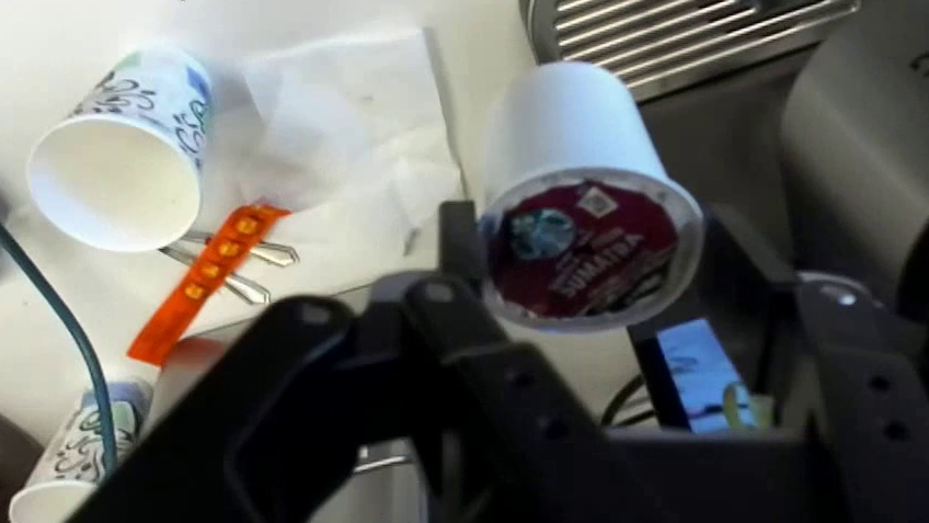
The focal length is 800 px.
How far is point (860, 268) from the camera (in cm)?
27.5
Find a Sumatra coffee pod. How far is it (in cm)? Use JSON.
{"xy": [592, 227], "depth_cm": 16.6}
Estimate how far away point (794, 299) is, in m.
0.13
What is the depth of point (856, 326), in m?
0.12
